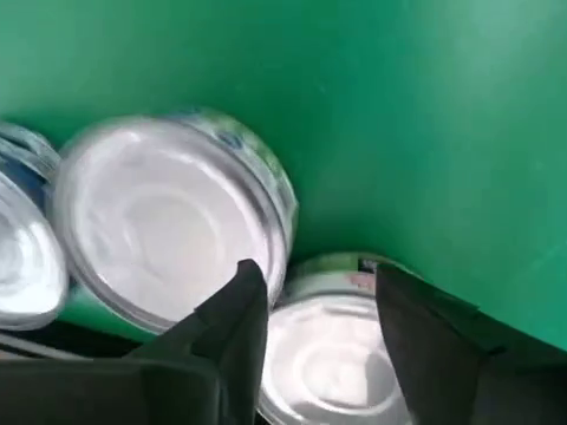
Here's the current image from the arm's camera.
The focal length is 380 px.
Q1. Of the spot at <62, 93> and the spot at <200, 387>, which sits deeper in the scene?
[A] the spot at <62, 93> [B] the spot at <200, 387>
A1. A

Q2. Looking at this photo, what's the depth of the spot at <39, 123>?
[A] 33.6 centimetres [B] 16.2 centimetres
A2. B

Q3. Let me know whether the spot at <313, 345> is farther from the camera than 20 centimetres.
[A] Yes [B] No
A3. B

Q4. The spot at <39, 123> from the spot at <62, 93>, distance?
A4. 1.9 centimetres

